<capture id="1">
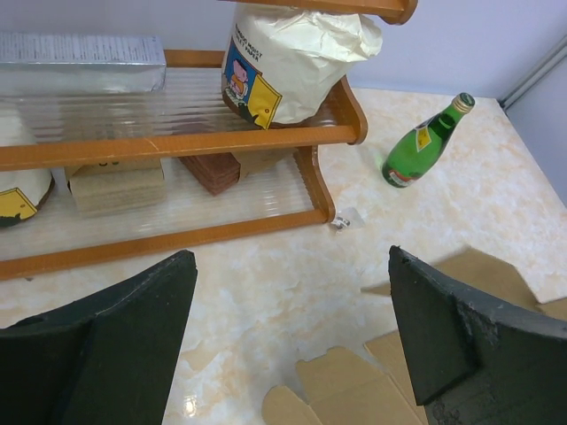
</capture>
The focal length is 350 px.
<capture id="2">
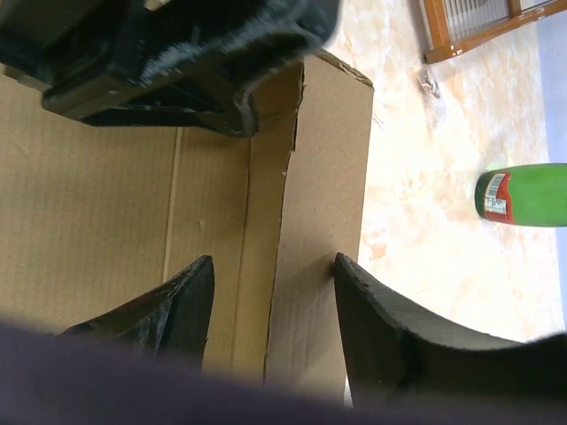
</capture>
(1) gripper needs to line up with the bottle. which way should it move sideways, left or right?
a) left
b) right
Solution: b)
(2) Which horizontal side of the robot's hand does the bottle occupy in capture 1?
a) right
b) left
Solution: a)
